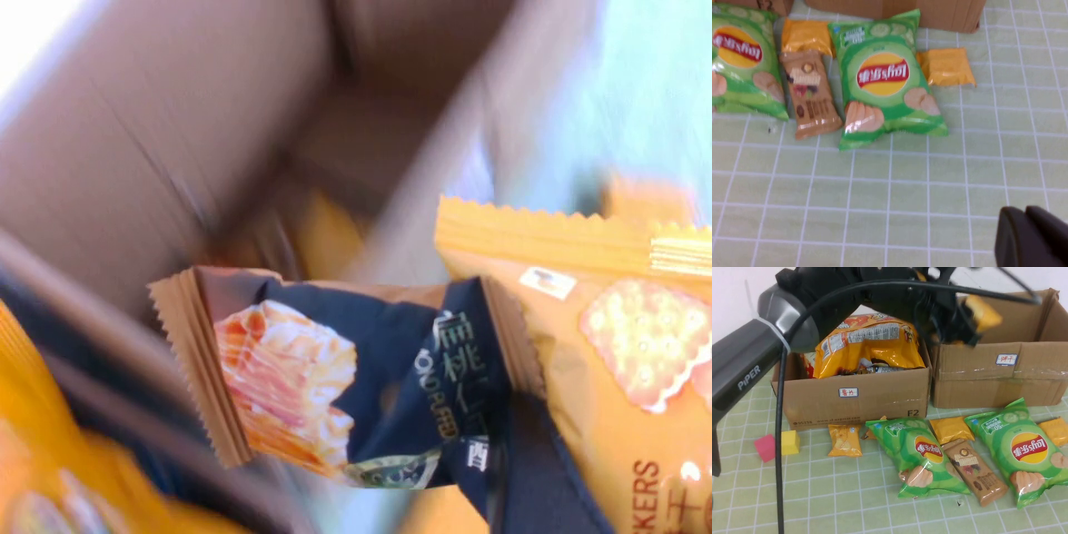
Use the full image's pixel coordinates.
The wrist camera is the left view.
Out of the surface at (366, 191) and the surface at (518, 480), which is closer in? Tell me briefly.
The surface at (518, 480).
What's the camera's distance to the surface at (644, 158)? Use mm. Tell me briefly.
516 mm, roughly.
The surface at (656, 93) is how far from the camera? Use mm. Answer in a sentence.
The depth is 545 mm.
